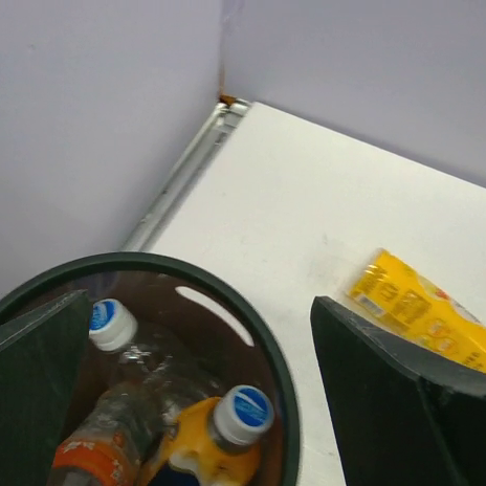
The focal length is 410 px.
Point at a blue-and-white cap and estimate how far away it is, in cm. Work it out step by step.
Location: (243, 414)
Opposite edges: (222, 436), (264, 395)
Size in pixels = √((264 - 222)² + (436 - 395)²) = 59 px
True size ≈ 3.4 cm
Distance = focal length · true size / size in pixels = 410 · 3.4 / 59 = 23.6 cm
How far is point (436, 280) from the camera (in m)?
0.52
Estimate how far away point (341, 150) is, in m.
0.62
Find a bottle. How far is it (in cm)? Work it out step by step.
Location: (206, 458)
Opposite edges: (170, 428), (251, 478)
Size in pixels = √((251 - 170)² + (478 - 428)²) = 95 px
True size ≈ 6.0 cm
Distance = focal length · true size / size in pixels = 410 · 6.0 / 95 = 25.9 cm
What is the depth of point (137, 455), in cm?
28.0
